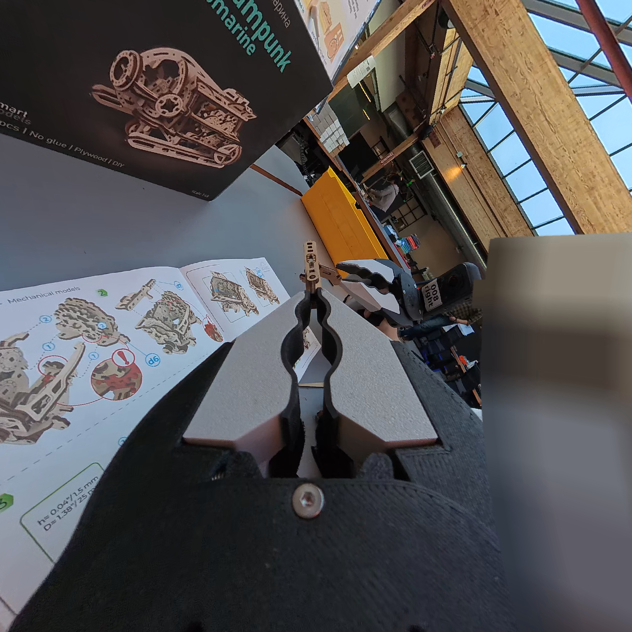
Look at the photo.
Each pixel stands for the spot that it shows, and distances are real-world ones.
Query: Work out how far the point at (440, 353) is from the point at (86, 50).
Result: roughly 5132 mm
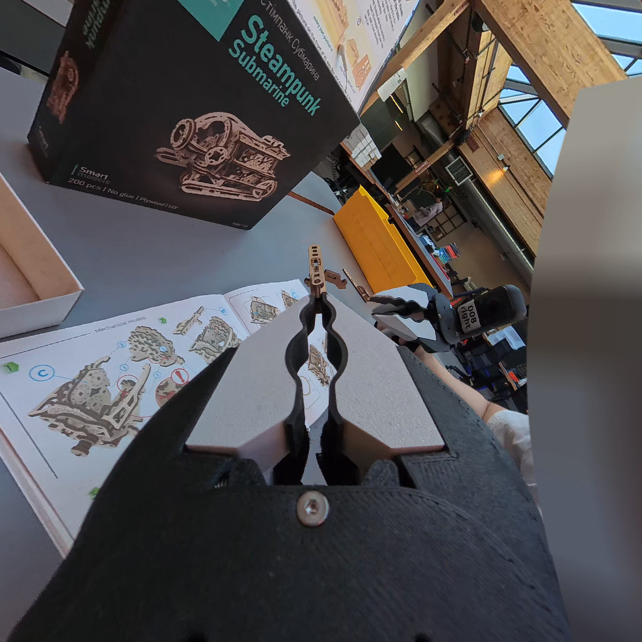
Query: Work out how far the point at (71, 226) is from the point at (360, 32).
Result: roughly 442 mm
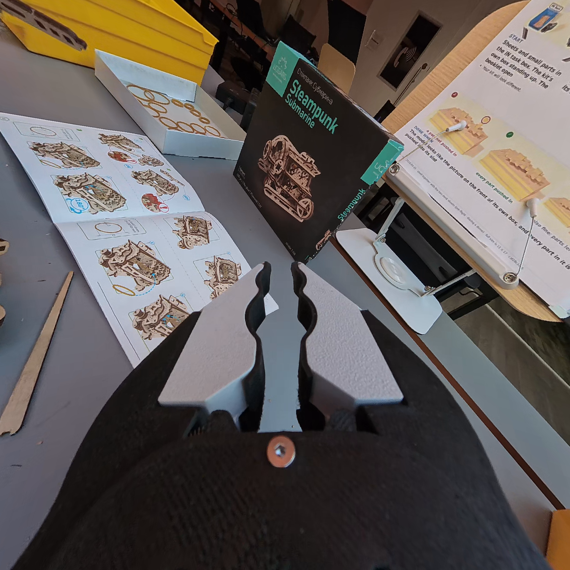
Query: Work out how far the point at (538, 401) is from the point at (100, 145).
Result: roughly 3539 mm
